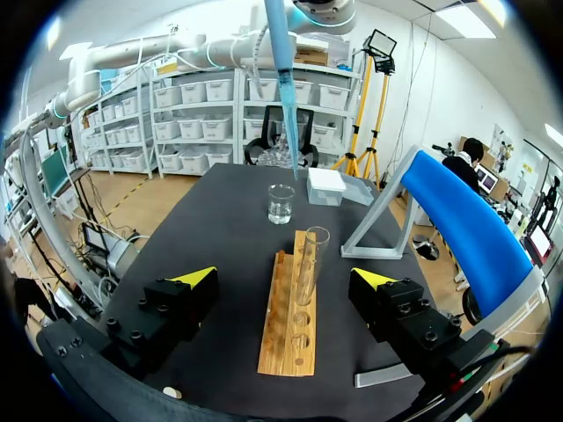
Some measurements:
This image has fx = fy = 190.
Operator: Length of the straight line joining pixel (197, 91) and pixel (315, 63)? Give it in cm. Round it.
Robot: 123 cm
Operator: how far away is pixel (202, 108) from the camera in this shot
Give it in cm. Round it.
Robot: 195 cm
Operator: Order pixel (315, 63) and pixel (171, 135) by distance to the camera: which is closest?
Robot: Pixel (315, 63)
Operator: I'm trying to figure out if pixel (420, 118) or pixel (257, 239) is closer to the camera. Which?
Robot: Pixel (257, 239)
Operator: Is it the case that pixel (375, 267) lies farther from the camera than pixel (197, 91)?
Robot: No
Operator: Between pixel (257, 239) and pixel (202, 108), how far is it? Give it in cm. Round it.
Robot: 223 cm
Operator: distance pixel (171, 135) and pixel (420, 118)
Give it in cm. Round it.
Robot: 325 cm
